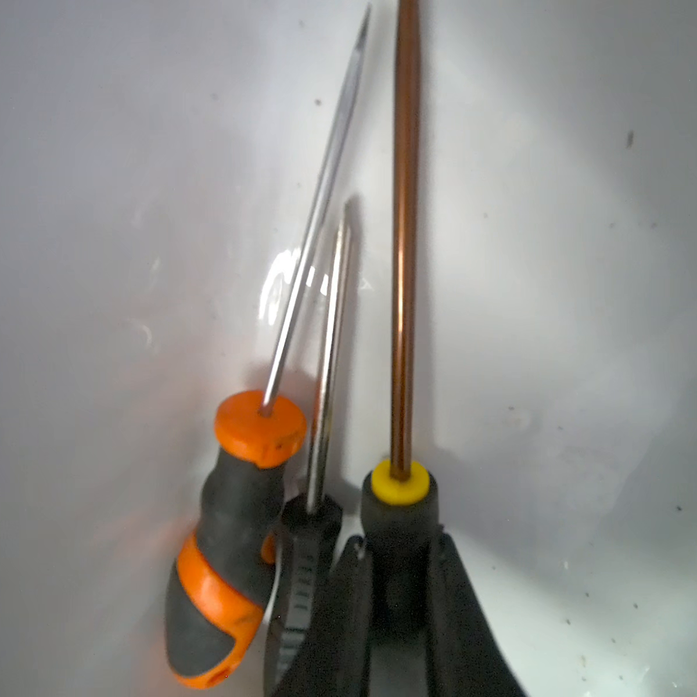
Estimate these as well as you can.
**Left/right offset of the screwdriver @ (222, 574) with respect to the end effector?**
Probably 4.1 cm to the left.

